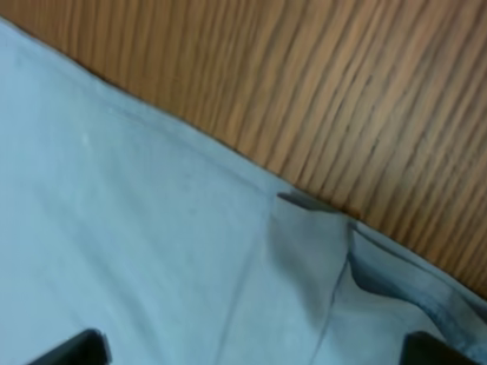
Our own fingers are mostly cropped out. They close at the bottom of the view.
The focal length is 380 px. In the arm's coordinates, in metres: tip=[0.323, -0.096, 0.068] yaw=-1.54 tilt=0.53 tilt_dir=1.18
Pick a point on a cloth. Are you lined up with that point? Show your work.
Cloth: pixel (132, 236)
Where the gripper would land: (341, 259)
Offset right in the image: about -0.123 m
Offset up in the image: about -0.008 m (as if seen from straight overhead; perspective puts the point's pixel above the landing spot)
Image right, in the arm's axes = (cos(yaw), sin(yaw)) = (cos(-1.54), sin(-1.54)) = (0.031, -1.000)
Image up, in the arm's axes = (-sin(yaw), cos(yaw)) = (1.000, 0.031)
Move = offset right * image right + offset up * image up = -0.123 * (0.031, -1.000) + (-0.008) * (1.000, 0.031) = (-0.012, 0.123) m
Goal = tip + move = (0.323, -0.096) + (-0.012, 0.123) = (0.311, 0.027) m
Length of the move = sqrt((-0.012)^2 + 0.123^2) = 0.124 m
Lined up (within 0.02 m)? 0.124 >= 0.02, so no
